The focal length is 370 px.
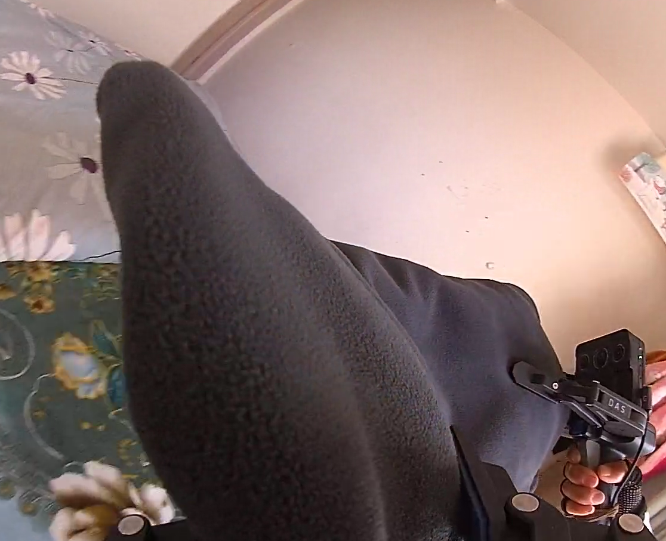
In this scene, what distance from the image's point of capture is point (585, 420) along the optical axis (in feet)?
0.695

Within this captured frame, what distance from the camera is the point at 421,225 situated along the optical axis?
76.44 inches

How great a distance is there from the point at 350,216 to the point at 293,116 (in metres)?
0.890

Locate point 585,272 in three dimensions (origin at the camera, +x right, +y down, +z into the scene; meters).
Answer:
(1.275, -0.037, 1.564)

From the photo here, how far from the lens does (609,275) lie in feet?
4.945

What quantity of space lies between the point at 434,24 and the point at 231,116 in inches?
63.94

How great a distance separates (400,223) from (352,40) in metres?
1.451

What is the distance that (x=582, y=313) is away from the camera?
1.552 metres

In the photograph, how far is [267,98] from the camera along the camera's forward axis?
251.6 cm

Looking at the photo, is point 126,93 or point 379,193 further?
point 379,193

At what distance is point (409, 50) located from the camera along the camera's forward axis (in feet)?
6.823

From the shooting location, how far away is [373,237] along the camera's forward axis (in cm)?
205.2

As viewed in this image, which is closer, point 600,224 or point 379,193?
point 600,224

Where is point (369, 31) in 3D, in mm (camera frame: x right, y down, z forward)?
(197, -1718, 2216)

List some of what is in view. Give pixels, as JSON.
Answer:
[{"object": "dark grey-blue fleece garment", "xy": [275, 333]}]

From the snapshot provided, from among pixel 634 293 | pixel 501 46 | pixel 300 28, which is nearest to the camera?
pixel 634 293

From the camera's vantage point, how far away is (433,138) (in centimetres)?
196.2

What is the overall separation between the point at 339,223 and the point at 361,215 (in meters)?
0.140
